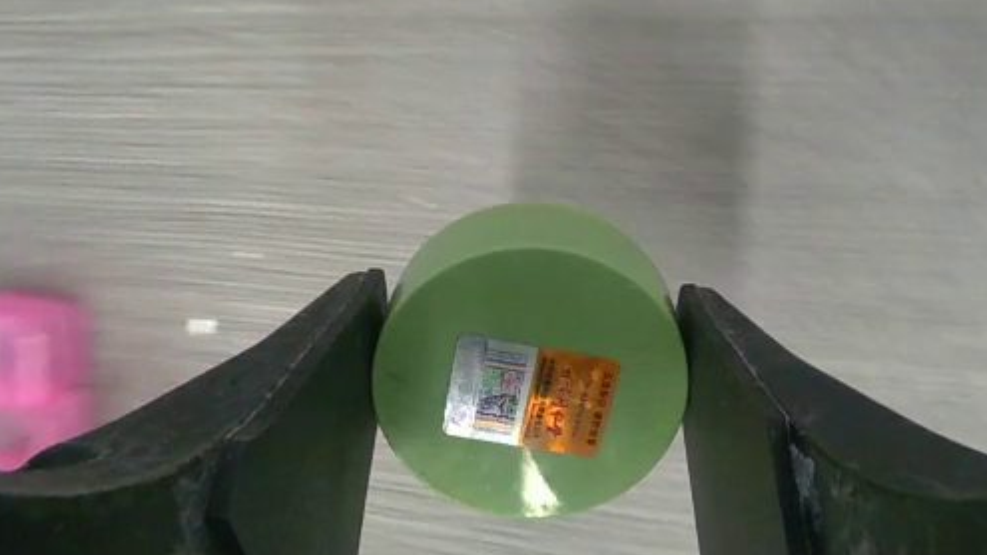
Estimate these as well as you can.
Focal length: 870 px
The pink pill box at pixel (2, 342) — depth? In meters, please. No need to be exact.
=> The pink pill box at pixel (2, 342) sits about 0.25 m away.
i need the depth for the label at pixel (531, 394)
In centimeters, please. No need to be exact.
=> 13 cm.
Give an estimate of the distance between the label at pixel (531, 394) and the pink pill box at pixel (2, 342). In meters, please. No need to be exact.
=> Close to 0.19 m.
